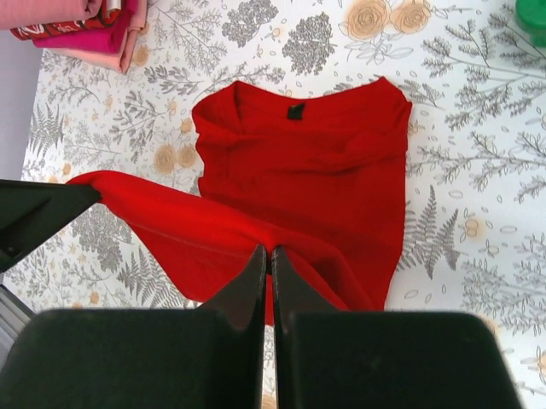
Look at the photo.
(1) Pixel (133, 202) is less than 6 in from camera, true?
Solution: No.
(2) Give me the direct distance from pixel (524, 395) to pixel (475, 143).
Solution: Approximately 7.6 in.
(3) What's the depth of pixel (524, 395) in this frame?
Solution: Approximately 9.7 in.
(4) I want to know how far pixel (475, 143) is from the camera.
Solution: Approximately 10.5 in.
(5) How far does pixel (65, 175) lie from the point of view of this shot?
Solution: Approximately 22.0 in.
(6) What depth does the camera see pixel (292, 43) at?
Solution: Approximately 13.8 in.
